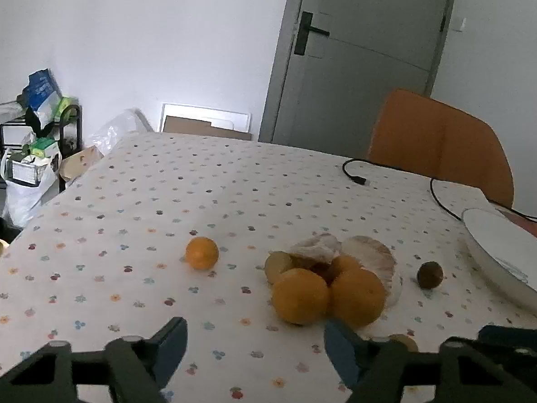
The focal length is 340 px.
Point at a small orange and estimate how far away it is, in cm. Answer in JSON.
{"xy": [202, 250], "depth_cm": 24.3}
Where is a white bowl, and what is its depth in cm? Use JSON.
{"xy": [511, 257], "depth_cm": 37.1}
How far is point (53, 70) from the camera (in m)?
1.39
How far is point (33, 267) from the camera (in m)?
0.21
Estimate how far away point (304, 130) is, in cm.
167.7
